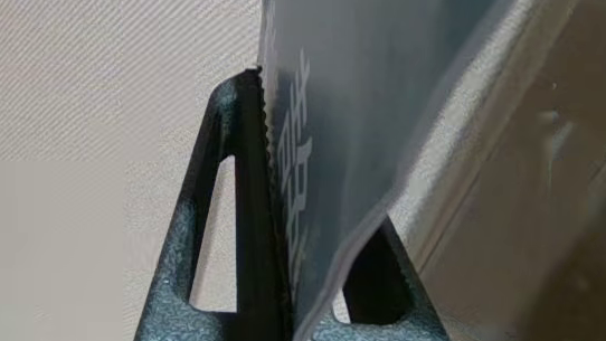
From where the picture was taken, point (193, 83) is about 0.158 meters away.
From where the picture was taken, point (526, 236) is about 0.131 meters away.
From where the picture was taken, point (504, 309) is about 0.142 meters away.
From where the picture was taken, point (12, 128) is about 0.202 meters away.
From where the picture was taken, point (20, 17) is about 0.177 meters away.
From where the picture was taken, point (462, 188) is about 0.134 meters away.
